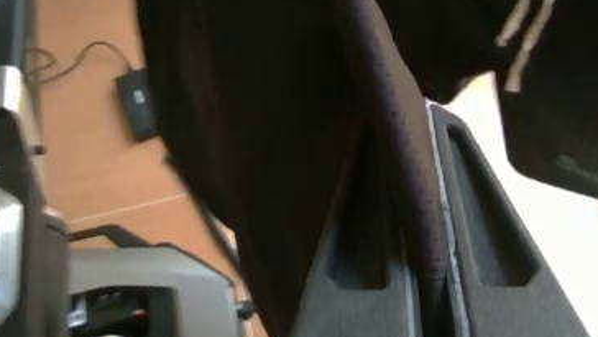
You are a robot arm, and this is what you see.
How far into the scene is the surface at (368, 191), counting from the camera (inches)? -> 4.2 inches
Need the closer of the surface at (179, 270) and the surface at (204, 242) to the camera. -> The surface at (179, 270)
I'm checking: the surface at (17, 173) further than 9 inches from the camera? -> Yes
